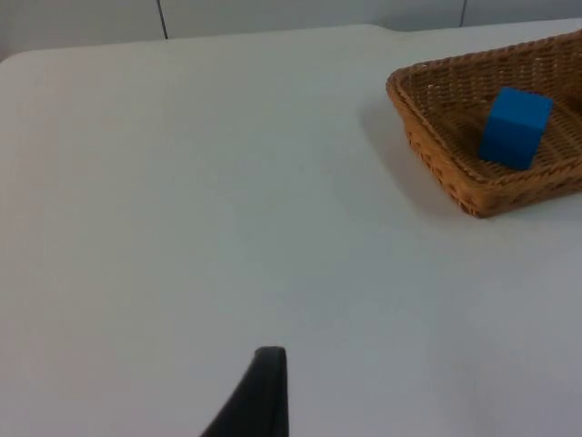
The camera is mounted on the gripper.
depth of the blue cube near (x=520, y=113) 20.2 in
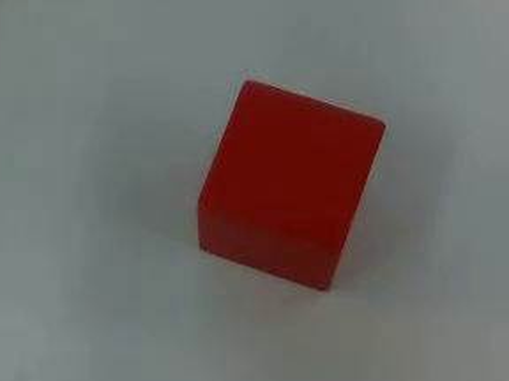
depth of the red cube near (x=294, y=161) 13.6 in
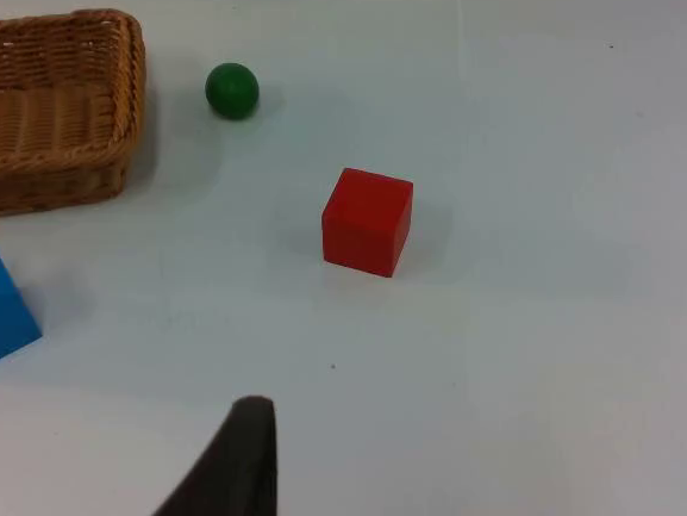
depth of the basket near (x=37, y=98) 23.9 in
